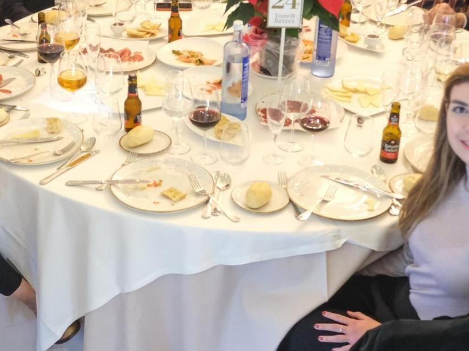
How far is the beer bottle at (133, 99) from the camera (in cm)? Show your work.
Edge pixels: (132, 74), (131, 129)
Real size across the view: about 15.1 cm
Size in pixels = sqrt((132 - 131)^2 + (129 - 74)^2) = 55 px
Focal length: about 790 px
Distance from the camera = focal length * real size / size in pixels = 790 * 15.1 / 55 = 216.9 cm
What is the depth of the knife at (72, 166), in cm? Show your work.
Edge pixels: (39, 184), (95, 149)
Real size across the view: about 17.0 cm
Size in pixels = sqrt((95 - 39)^2 + (184 - 149)^2) = 66 px
Distance from the camera = focal length * real size / size in pixels = 790 * 17.0 / 66 = 203.5 cm
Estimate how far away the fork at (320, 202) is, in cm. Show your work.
Edge pixels: (300, 220), (336, 186)
Real size across the view: about 12.2 cm
Size in pixels = sqrt((336 - 300)^2 + (220 - 186)^2) = 50 px
Distance from the camera = focal length * real size / size in pixels = 790 * 12.2 / 50 = 192.8 cm
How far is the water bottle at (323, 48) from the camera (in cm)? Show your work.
Edge pixels: (327, 25), (321, 77)
Real size across the view: about 16.8 cm
Size in pixels = sqrt((327 - 321)^2 + (77 - 25)^2) = 52 px
Distance from the camera = focal length * real size / size in pixels = 790 * 16.8 / 52 = 255.2 cm
